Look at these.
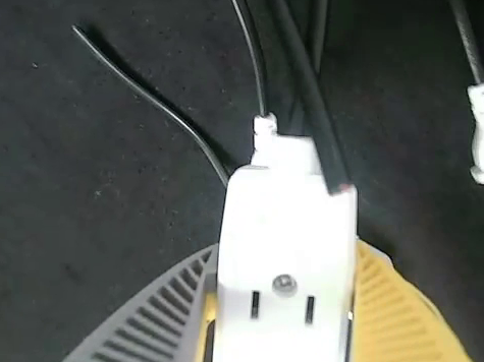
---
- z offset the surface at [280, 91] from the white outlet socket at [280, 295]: 3.3 in
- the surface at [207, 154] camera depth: 8.5 in
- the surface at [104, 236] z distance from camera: 9.5 in
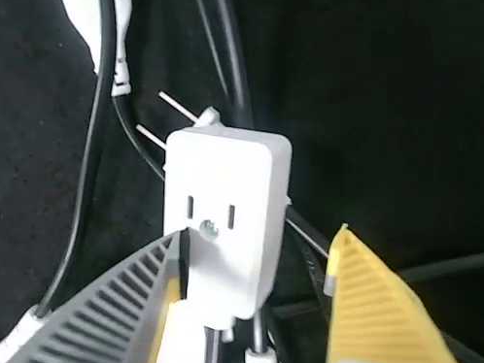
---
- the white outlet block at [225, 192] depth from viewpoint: 4.3 in
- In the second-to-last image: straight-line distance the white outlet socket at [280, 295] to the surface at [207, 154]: 4.4 in
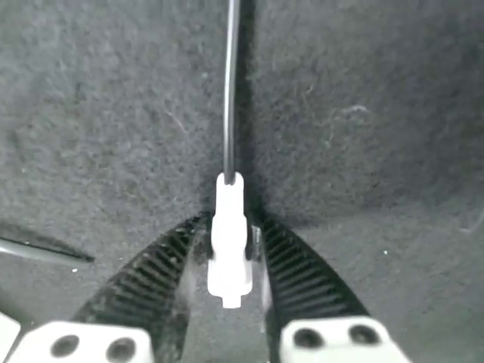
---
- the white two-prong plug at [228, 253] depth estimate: 4.3 in
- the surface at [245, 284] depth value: 4.6 in
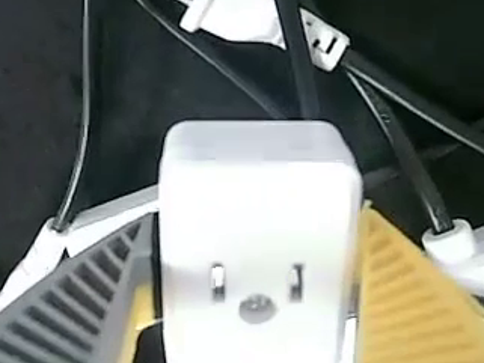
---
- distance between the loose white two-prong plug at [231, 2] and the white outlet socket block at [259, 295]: 3.0 in
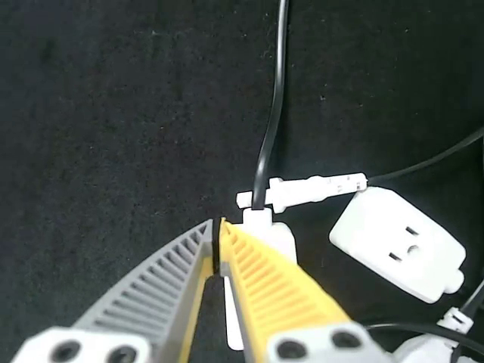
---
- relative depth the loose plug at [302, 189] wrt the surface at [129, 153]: -0.8 in
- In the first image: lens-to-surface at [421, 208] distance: 8.0 in
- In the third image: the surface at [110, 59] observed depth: 3.2 in
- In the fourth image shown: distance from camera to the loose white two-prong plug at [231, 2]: 6.2 in
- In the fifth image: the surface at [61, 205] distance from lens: 6.2 in
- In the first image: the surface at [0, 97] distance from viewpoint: 9.3 in
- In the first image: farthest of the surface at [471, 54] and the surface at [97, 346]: The surface at [471, 54]
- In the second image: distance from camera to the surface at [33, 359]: 3.0 in
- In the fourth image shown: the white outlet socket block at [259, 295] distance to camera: 4.5 in
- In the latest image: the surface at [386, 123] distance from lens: 6.1 in
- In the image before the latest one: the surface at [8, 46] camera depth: 6.9 in
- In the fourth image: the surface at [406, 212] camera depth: 7.2 in
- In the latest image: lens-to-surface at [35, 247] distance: 6.2 in
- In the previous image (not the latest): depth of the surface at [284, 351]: 4.7 in
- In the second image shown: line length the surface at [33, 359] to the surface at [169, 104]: 3.3 in
